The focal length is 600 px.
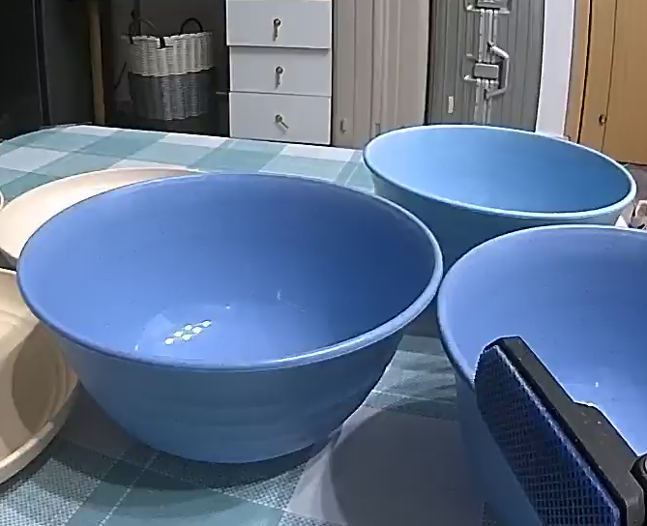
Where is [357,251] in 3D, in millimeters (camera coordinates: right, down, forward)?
(16, -5, 287)

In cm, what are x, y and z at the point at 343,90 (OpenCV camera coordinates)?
(7.1, -53.5, 180.4)

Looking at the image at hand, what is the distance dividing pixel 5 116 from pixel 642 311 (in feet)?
7.80

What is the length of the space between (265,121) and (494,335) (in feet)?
5.83

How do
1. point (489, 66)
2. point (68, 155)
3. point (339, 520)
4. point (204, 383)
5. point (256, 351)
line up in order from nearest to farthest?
point (204, 383) < point (339, 520) < point (256, 351) < point (68, 155) < point (489, 66)

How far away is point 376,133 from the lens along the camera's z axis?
6.028ft

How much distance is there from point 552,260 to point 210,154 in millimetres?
448

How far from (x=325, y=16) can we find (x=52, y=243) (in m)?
1.65

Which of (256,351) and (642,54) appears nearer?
(256,351)

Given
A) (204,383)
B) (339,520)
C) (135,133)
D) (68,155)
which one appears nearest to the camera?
(204,383)

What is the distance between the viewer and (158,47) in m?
1.84

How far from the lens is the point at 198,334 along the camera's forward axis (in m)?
0.29

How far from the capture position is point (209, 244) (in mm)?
301

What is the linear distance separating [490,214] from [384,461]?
0.12 metres

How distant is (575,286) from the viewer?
255 millimetres

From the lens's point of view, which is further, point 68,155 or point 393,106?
point 393,106

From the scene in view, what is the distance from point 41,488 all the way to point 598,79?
7.676ft

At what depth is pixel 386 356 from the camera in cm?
19.9

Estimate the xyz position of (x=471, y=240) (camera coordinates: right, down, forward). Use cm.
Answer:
(7.2, -1.0, 28.1)

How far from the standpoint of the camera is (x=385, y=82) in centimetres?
176.2

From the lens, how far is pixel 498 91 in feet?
5.51

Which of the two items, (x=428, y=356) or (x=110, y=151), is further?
(x=110, y=151)

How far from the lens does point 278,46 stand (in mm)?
1781
